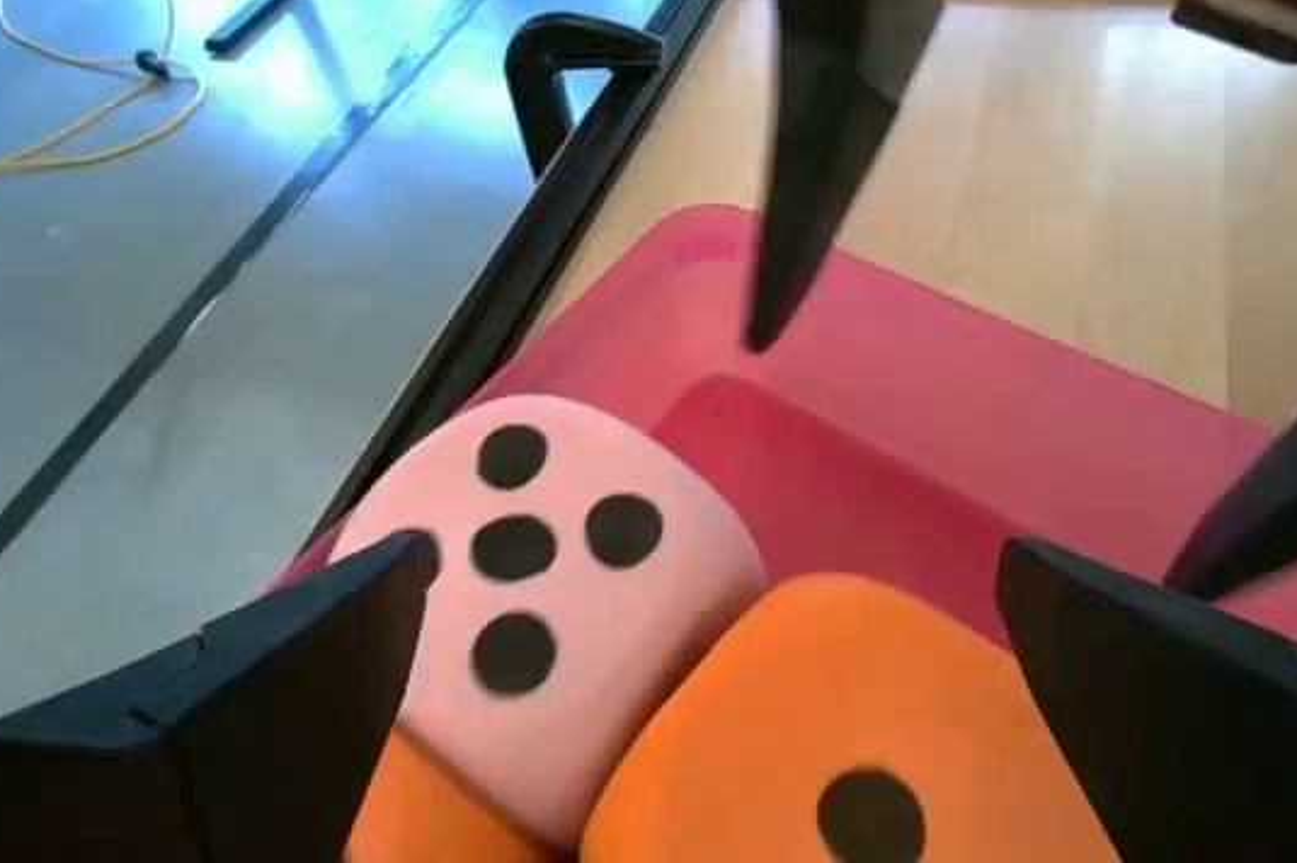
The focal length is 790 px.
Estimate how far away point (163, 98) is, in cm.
217.5
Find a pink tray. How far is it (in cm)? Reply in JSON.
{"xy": [922, 435], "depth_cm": 26.7}
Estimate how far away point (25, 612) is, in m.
1.32
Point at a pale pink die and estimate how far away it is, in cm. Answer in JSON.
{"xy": [534, 454], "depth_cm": 16.6}
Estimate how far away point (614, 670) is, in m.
0.14
